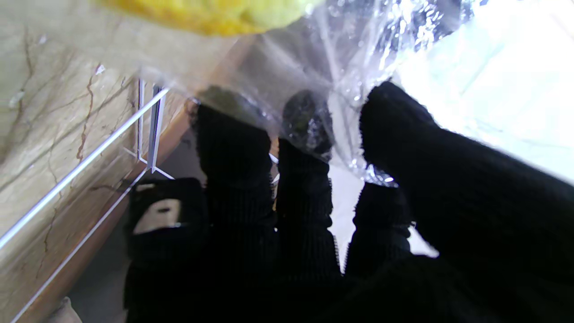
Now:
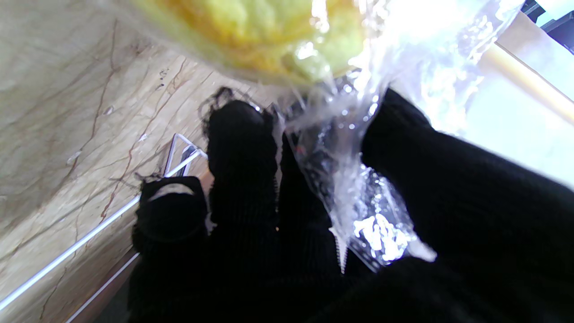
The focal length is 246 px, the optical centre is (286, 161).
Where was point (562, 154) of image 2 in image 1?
[561, 77]
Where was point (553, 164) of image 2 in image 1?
[549, 88]
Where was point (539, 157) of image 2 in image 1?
[537, 81]
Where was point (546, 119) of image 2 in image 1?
[555, 37]
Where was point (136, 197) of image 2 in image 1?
[113, 135]
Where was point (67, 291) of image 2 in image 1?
[66, 227]
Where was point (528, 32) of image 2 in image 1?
out of view
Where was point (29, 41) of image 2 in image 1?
out of view
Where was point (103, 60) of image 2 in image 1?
out of view
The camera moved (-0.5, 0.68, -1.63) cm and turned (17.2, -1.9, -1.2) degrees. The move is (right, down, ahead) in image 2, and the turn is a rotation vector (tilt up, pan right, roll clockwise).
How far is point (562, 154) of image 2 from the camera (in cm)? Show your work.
In image 1: (561, 77)
Lens distortion: too large to triangulate
Depth by eye ≈ 71.6 cm
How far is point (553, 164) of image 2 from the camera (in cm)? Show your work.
In image 1: (549, 88)
Lens distortion: too large to triangulate
Depth by eye ≈ 68.9 cm
